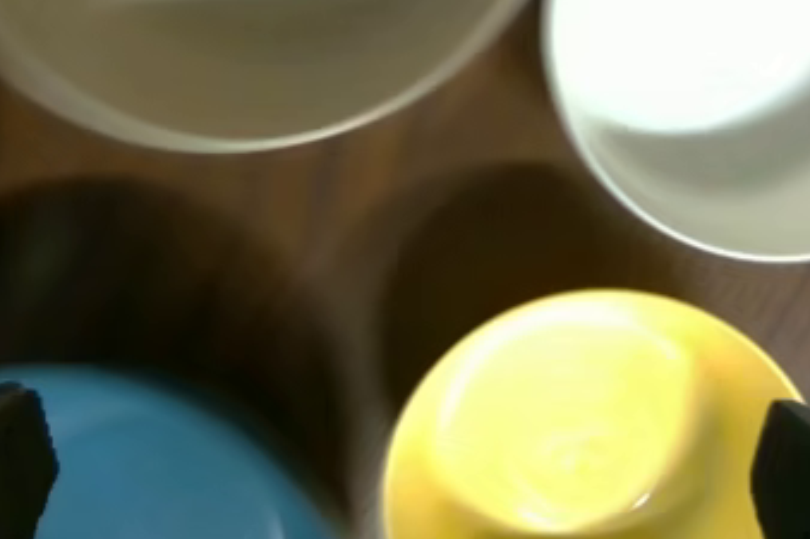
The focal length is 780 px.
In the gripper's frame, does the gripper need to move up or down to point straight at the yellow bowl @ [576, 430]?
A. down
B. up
A
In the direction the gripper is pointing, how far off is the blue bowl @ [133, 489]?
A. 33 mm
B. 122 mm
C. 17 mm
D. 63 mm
B
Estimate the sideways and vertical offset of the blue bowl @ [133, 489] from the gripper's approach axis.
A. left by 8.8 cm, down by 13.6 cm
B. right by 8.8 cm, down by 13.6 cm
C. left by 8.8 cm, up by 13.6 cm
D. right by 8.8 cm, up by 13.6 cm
A
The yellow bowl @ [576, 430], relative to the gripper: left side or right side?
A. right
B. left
A
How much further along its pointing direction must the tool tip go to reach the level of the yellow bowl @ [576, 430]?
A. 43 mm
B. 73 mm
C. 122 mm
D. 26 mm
C
